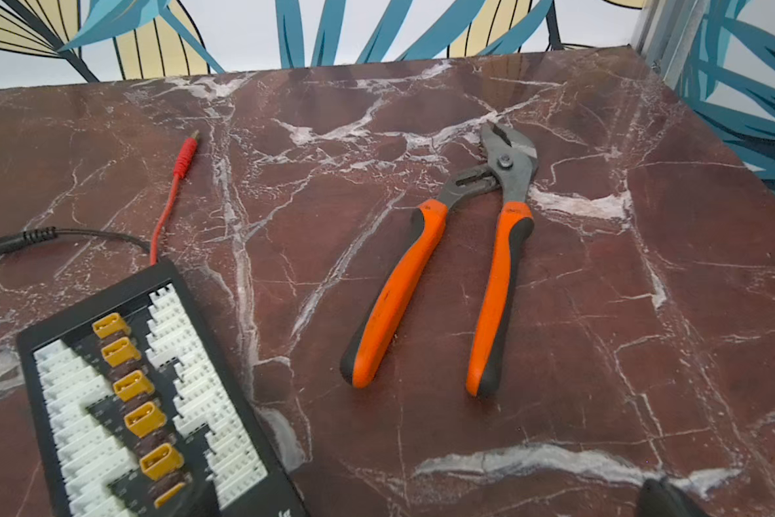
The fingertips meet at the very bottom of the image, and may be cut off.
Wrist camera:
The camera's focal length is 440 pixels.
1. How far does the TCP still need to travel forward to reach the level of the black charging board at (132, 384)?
7.3 cm
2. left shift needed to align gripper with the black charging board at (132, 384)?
yes
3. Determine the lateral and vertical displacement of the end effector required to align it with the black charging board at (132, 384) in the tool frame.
11.8 cm to the left, 3.6 cm down
